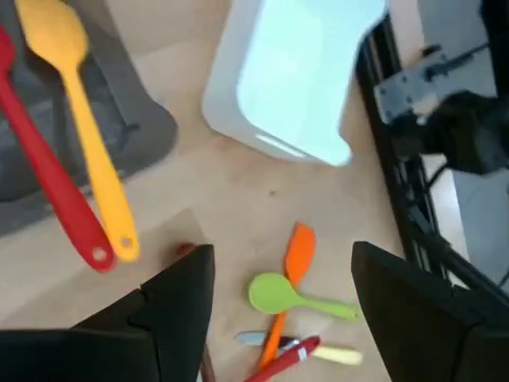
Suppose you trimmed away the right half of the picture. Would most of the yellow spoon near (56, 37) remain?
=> Yes.
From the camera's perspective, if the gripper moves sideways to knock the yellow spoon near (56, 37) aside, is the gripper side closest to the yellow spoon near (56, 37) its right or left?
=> Left.
